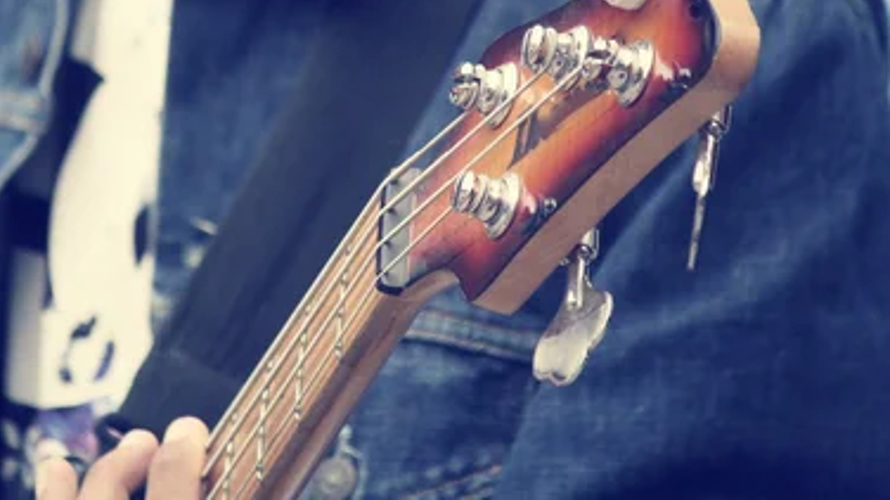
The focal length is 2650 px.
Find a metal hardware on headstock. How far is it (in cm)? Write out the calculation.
Position in the image: (706, 174)
Endpoints: (689, 271), (720, 110)
Apparent size = √((720 − 689)² + (271 − 110)²) = 164 px
True size ≈ 6.3 cm
Depth = focal length × true size / apparent size = 2650 × 6.3 / 164 = 101.8 cm
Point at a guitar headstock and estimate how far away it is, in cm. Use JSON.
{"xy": [571, 124], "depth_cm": 104.5}
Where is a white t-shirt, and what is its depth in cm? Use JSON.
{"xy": [129, 93], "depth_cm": 154.1}
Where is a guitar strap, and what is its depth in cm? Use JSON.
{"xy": [394, 36], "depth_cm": 135.0}
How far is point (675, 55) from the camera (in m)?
0.996
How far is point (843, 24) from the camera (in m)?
1.282
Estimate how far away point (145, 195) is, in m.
1.497
